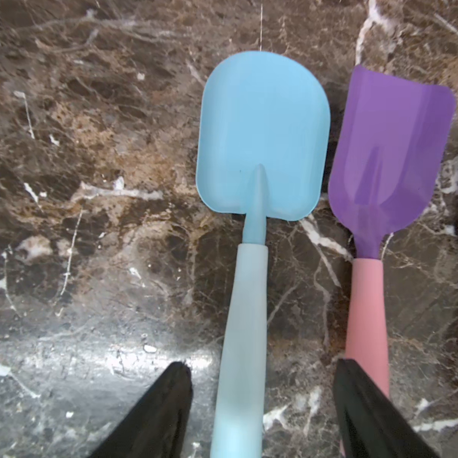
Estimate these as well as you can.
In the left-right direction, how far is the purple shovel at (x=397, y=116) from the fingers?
right: 0.078 m
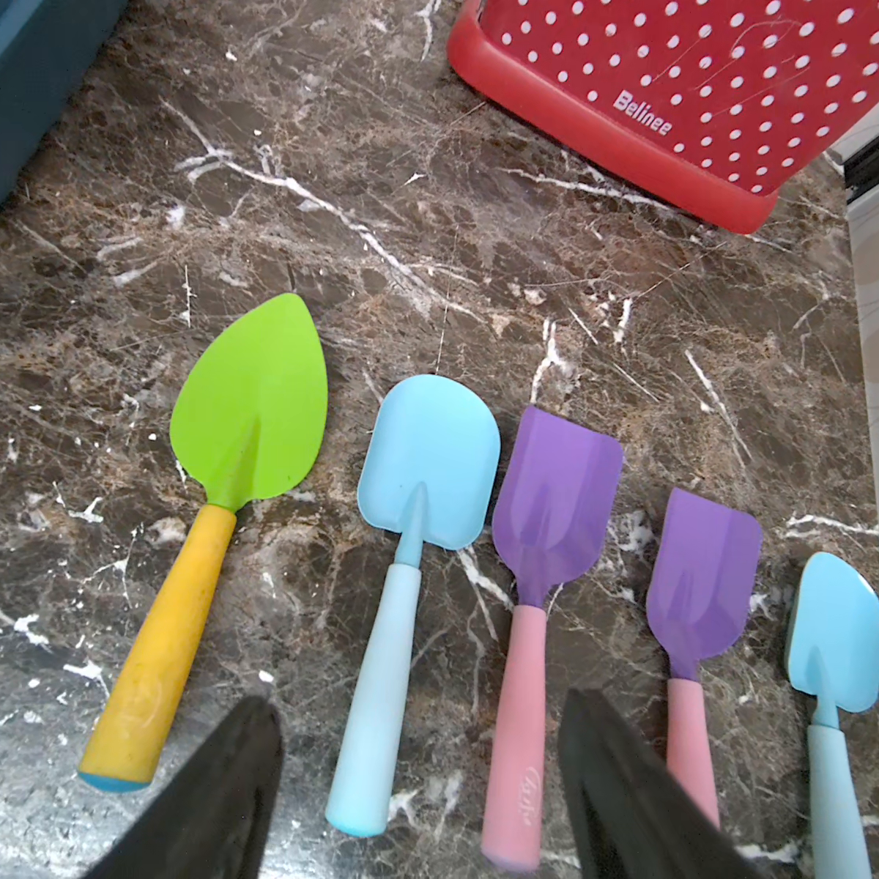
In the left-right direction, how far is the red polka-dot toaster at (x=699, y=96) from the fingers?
right: 0.178 m
